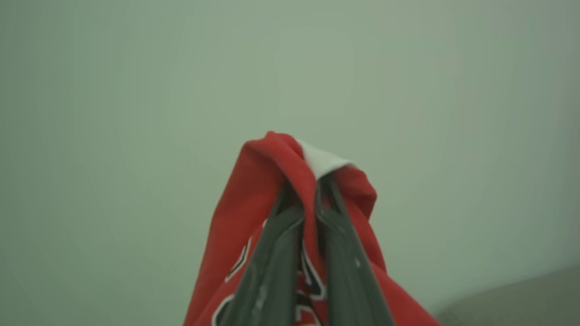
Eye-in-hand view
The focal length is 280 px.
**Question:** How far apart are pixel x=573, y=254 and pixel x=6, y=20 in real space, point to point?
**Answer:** 145.8 cm

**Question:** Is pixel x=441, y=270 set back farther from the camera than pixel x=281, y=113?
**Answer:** Yes

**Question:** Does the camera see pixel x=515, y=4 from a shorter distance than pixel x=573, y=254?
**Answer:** Yes

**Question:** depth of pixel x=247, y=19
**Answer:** 50.5 cm

